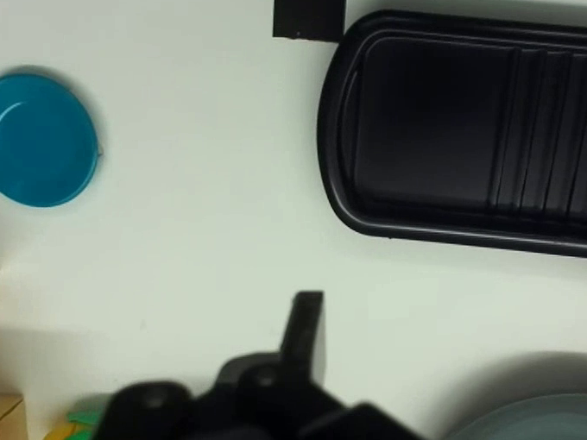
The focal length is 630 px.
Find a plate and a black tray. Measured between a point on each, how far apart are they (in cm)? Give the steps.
Plate: pixel (583, 428), depth ≈ 50.7 cm
Black tray: pixel (420, 125), depth ≈ 45.2 cm
Gap across the image ≈ 26.9 cm
Depth gap = 50.7 - 45.2 = 5.5 cm
Total distance = √(gap across the image² + depth gap²) = √(26.9² + 5.5²) = 27.5 cm
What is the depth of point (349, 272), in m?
0.49
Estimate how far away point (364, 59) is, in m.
0.44
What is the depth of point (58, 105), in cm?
46.8
